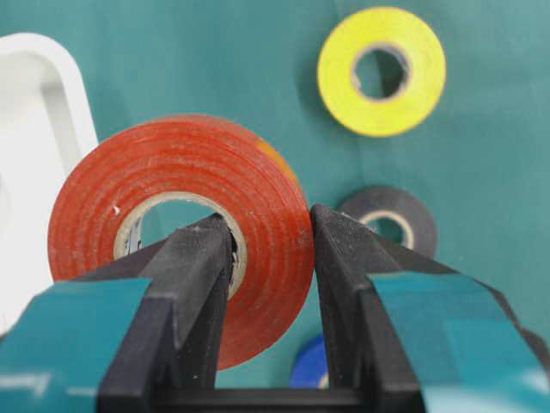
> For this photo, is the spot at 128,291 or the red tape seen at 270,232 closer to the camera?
The spot at 128,291
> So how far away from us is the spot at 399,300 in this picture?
0.085 m
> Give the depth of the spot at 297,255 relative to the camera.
0.143 m
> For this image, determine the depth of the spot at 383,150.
0.348 m
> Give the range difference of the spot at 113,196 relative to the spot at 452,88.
-0.204 m
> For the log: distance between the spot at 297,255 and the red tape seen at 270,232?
0.010 m
